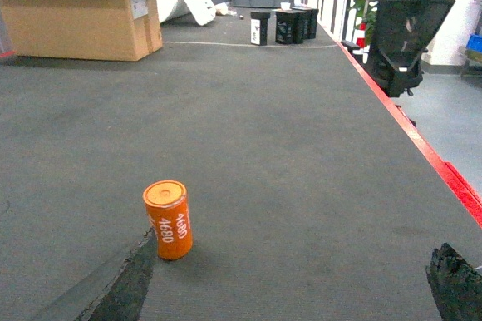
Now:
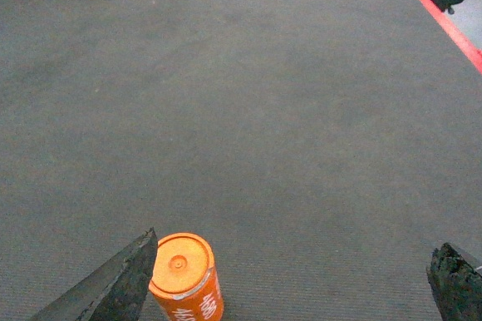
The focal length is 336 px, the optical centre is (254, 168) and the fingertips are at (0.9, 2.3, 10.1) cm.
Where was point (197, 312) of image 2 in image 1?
[174, 226]
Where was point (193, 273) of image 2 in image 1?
[173, 196]
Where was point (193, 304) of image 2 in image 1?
[172, 216]
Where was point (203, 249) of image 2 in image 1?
[180, 187]
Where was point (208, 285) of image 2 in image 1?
[181, 205]
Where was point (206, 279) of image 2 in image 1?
[180, 200]
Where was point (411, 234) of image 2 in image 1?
[327, 208]
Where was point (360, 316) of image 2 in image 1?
[284, 249]
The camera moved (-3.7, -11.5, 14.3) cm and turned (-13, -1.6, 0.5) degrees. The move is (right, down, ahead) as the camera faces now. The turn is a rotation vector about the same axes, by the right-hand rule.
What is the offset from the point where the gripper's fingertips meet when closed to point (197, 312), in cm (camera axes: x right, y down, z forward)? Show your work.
In image 1: (174, 226)
Lens distortion: small
Without the rotation = (174, 226) rotated by (13, 1.6, -0.5) degrees = (185, 150)
Disparity in y = 150 - 312 = -162 px
Pixels from centre = 150 - 168 = -18 px
Depth = (focal length * move down - pixels from centre * move ahead) / disparity = (336 * (-11.5) - (-18) * 14.3) / (-162) = (-3864 - (-257.4)) / (-162) = -3606.6 / (-162) = 22.3 cm
Right of the camera = (x - centre x) * depth / focal length = (197 - 254) * 22.3 / 336 = -3.8 cm
Down from the camera = (y - centre y) * depth / focal length = (312 - 168) * 22.3 / 336 = 9.6 cm
Offset = (right, down, depth) - fingertips = (-3.8, 9.6, 22.3) - (0.9, 2.3, 10.1) = (-4.7, 7.3, 12.2) cm
Between the fingers? no
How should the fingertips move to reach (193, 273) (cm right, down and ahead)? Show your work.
In image 1: (173, 196)
Lens distortion: small
Without the rotation = (173, 196) rotated by (13, 1.6, -0.5) degrees = (182, 120)
Disparity in y = 120 - 273 = -153 px
Pixels from centre = 120 - 168 = -48 px
Depth = (focal length * move down - pixels from centre * move ahead) / disparity = (336 * (-11.5) - (-48) * 14.3) / (-153) = (-3864 - (-686.4)) / (-153) = -3177.6 / (-153) = 20.8 cm
Right of the camera = (x - centre x) * depth / focal length = (193 - 254) * 20.8 / 336 = -3.8 cm
Down from the camera = (y - centre y) * depth / focal length = (273 - 168) * 20.8 / 336 = 6.5 cm
Offset = (right, down, depth) - fingertips = (-3.8, 6.5, 20.8) - (0.9, 2.3, 10.1) = (-4.7, 4.2, 10.7) cm
Between the fingers? no
